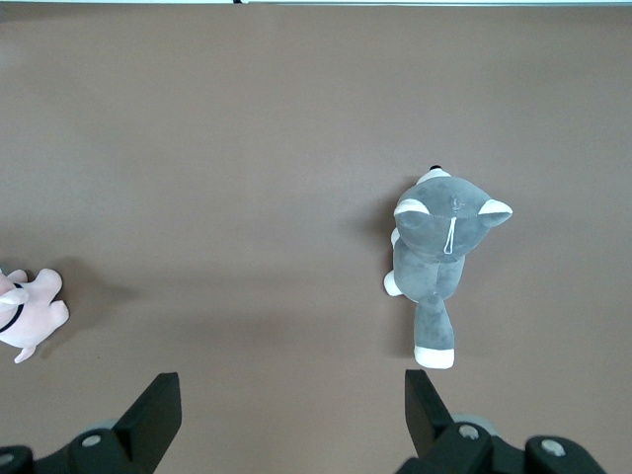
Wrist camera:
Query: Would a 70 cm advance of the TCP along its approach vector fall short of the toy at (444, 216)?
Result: no
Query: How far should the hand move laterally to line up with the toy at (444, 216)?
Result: right 0.164 m
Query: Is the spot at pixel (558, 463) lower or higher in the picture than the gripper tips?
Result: lower
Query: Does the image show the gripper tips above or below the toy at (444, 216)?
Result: below
